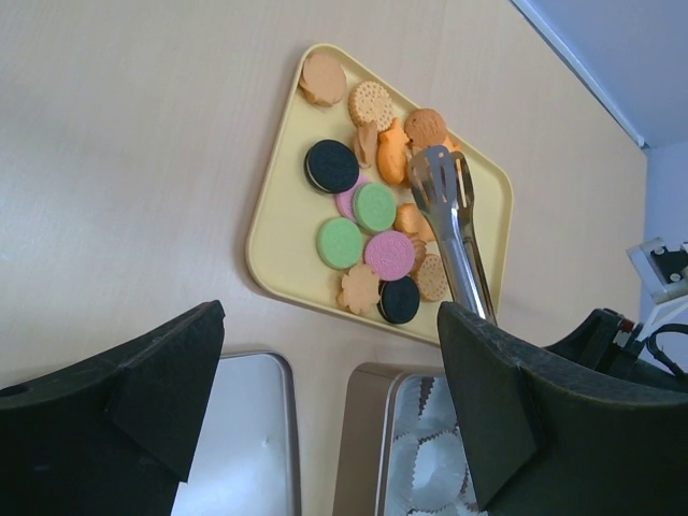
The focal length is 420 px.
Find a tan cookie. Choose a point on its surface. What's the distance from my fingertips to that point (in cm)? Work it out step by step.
Where the fingertips would meet: at (330, 310), depth ~ 14.9 cm
Tan cookie: at (324, 80), depth ~ 35.1 cm
Forward = object depth - fingertip depth = 35.1 - 14.9 = 20.2 cm
Right of the fingertips ~ -1.3 cm
Down from the fingertips ~ -17.0 cm
Straight-line distance = sqrt(forward**2 + right**2 + down**2) = sqrt(20.2**2 + (-1.3)**2 + (-17.0)**2) = 26.4 cm
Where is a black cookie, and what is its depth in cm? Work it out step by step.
Position in the image: (330, 163)
Edges: (331, 140), (331, 192)
Size in pixels = 192 - 140 = 52 px
Physical size ~ 4.5 cm
Depth = focal length * physical size / size in pixels = 420 * 4.5 / 52 = 36.3 cm
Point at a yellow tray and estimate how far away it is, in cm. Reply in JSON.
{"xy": [283, 258], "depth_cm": 33.5}
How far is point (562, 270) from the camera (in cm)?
60.0
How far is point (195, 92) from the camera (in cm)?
30.1
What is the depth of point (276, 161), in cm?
33.5
